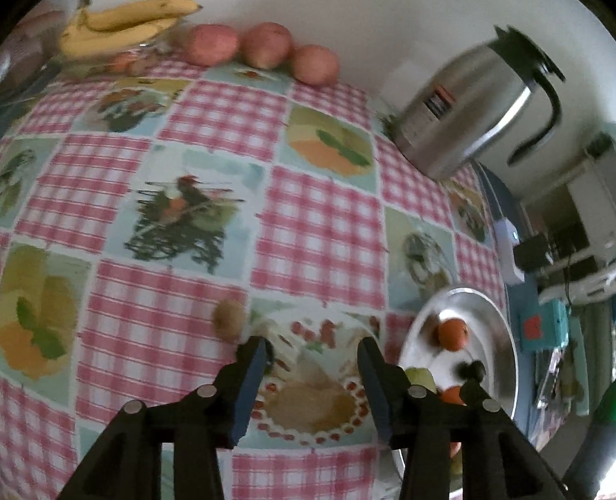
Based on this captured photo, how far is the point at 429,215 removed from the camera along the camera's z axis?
0.975ft

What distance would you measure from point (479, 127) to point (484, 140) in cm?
2.6

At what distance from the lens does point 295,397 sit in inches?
6.45

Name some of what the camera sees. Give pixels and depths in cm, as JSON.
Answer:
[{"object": "brown kiwi", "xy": [228, 319], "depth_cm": 15.2}, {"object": "metal bowl", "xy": [501, 336], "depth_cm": 24.4}, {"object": "counter", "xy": [317, 215], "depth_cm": 23.2}]

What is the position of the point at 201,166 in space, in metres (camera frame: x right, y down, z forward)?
(-0.095, -0.077, 0.208)

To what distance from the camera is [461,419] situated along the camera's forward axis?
5.8 centimetres

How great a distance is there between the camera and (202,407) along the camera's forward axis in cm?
6.3

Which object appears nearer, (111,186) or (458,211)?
(111,186)

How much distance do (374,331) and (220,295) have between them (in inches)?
5.16

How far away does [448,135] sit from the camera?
0.902 ft

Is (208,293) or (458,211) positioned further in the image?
(458,211)

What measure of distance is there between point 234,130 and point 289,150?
0.199 feet

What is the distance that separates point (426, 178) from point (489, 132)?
121mm

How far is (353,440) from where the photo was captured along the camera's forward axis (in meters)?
0.162

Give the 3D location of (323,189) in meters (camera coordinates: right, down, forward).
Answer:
(0.015, -0.060, 0.247)

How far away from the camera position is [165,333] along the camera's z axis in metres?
0.150

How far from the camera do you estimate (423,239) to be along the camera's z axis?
0.903 ft

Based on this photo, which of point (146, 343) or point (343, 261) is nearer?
point (146, 343)
